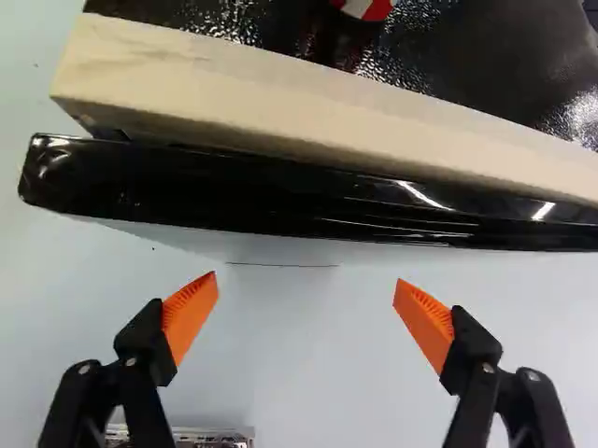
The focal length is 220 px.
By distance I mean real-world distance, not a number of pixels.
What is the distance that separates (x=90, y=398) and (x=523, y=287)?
1727mm

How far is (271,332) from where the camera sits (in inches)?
34.18

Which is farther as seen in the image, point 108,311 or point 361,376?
point 361,376

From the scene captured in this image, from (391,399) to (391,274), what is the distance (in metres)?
0.52

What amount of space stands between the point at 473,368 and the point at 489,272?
4.577ft

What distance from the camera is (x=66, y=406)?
3.26 inches

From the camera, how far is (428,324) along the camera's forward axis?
0.442ft

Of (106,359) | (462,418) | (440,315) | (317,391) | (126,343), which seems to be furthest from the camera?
(317,391)

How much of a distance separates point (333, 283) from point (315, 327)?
192 mm

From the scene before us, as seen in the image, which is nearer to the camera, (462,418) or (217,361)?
(462,418)

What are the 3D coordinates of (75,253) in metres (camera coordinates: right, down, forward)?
(-0.741, 0.058, 0.699)

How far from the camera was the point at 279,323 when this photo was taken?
2.897ft

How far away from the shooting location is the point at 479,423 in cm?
8.2

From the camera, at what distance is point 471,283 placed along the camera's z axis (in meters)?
1.14

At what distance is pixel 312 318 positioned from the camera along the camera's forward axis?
3.007ft

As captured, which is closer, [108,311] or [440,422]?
[108,311]

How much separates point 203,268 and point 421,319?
2.589 ft

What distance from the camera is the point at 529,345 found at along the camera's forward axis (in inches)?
46.04

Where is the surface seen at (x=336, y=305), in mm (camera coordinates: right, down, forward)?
(123, 302, 952)

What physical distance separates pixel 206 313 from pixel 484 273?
142.9cm

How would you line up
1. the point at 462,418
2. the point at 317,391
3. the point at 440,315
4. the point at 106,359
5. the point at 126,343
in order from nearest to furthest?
the point at 462,418
the point at 126,343
the point at 440,315
the point at 106,359
the point at 317,391

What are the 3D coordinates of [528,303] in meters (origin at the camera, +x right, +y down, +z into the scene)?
(1.217, 0.380, 1.209)

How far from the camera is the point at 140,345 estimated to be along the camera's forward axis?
10.3 cm
